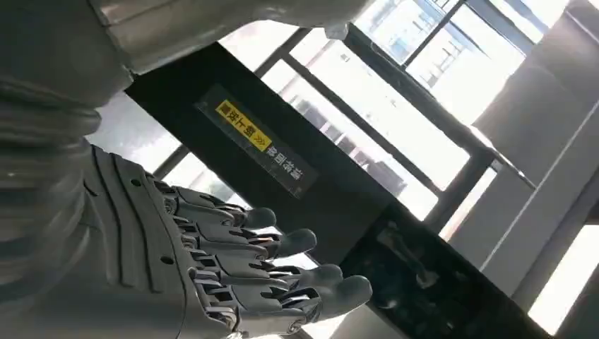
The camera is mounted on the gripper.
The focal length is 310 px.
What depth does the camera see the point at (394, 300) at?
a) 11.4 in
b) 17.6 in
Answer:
b)
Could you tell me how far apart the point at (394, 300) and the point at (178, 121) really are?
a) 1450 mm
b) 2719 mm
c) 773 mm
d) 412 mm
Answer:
d)
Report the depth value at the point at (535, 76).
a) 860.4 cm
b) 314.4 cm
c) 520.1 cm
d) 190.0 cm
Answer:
b)
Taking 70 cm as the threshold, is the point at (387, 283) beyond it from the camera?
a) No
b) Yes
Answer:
a)
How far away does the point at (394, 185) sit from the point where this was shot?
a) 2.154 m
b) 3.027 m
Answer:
b)
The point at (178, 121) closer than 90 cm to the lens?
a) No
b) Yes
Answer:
b)
